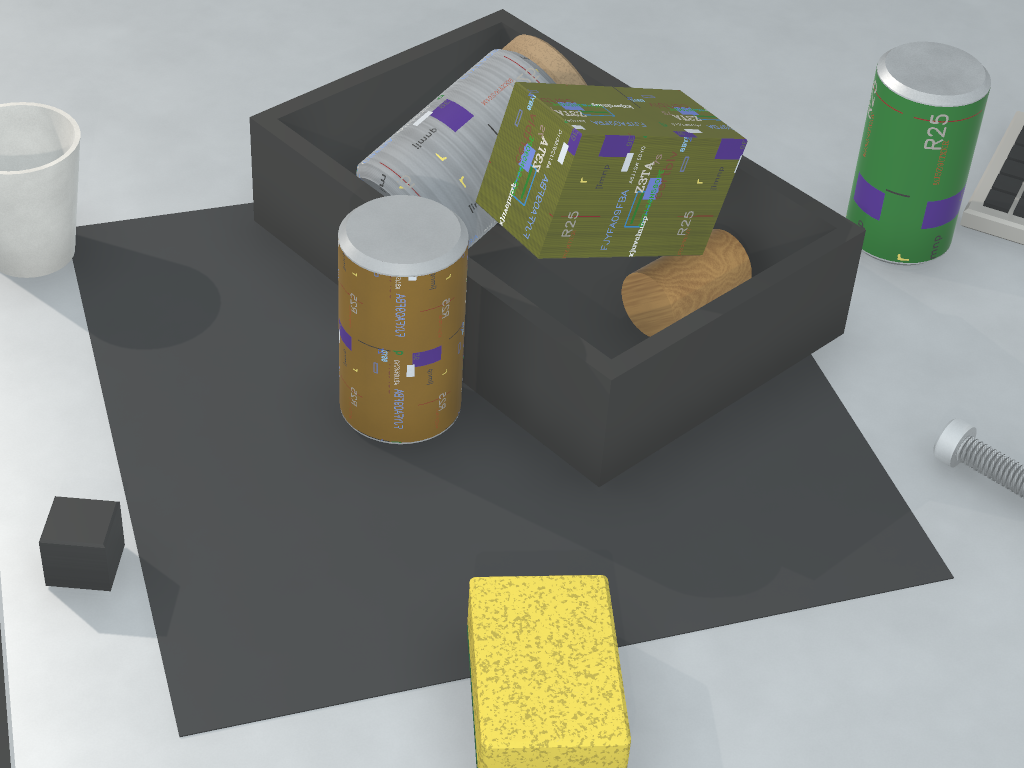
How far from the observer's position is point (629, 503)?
1.01 m

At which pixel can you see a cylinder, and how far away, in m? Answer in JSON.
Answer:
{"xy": [684, 283], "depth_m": 1.086}

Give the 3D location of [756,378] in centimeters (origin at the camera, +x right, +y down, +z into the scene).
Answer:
(13.6, -0.3, 107.6)

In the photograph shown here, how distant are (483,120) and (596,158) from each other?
0.10m

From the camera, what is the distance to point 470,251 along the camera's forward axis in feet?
3.80

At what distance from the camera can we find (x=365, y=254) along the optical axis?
37.67 inches

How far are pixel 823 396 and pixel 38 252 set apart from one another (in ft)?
1.49

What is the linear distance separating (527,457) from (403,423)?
69 mm

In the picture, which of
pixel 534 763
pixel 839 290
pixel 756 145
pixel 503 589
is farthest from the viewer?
pixel 756 145

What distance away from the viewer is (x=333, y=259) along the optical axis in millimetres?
1123

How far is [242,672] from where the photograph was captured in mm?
910

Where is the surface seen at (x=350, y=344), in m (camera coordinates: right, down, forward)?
(-0.083, -0.020, 0.998)

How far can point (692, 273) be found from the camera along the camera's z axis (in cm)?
109.1

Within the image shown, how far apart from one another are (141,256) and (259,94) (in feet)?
0.62

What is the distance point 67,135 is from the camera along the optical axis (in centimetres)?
111.0

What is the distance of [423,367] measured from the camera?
99.5cm

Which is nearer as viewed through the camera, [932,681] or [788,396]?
[932,681]

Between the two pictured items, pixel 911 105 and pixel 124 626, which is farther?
pixel 911 105
